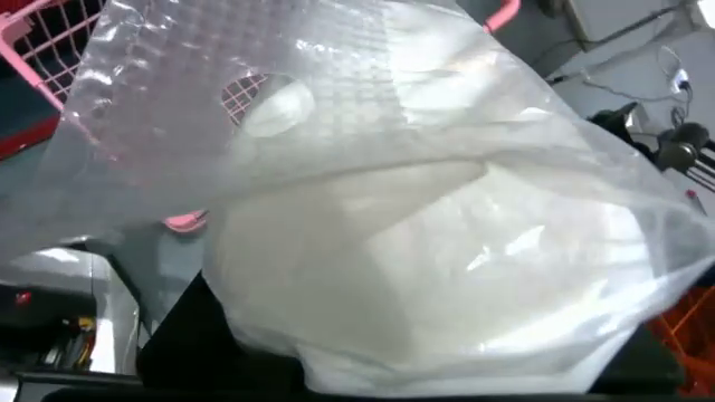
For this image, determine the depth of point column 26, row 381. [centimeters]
Looks like 34.5 centimeters.

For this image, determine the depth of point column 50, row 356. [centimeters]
Looks like 80.3 centimeters.

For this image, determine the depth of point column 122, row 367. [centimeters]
Looks like 84.2 centimeters.

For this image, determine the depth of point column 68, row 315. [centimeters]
Looks like 81.5 centimeters.

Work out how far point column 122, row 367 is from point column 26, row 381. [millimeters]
My estimate is 585 millimeters.

